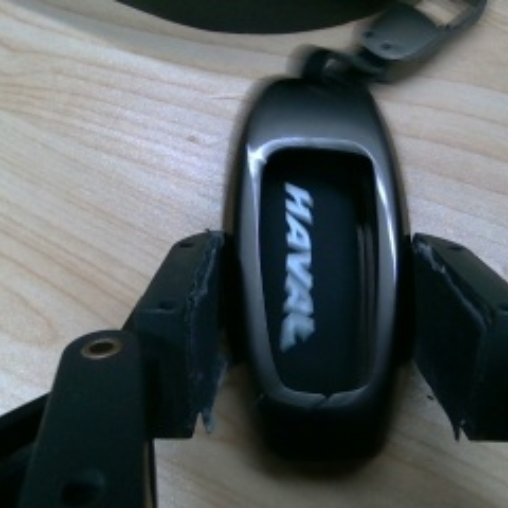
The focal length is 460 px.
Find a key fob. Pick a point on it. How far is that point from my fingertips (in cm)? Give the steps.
Where the fingertips would meet: pixel (312, 280), depth ≈ 11.2 cm
Key fob: pixel (316, 221), depth ≈ 9.2 cm
Ahead = object depth - fingertip depth = 9.2 - 11.2 = -2.0 cm
Right of the fingertips ≈ -0.1 cm
Down from the fingertips ≈ -1.3 cm
Distance = √(ahead² + right² + down²) = √((-2.0)² + (-0.1)² + (-1.3)²) = 2.4 cm
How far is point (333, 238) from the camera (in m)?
0.091
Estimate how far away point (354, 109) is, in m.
0.097
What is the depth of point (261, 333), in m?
0.085
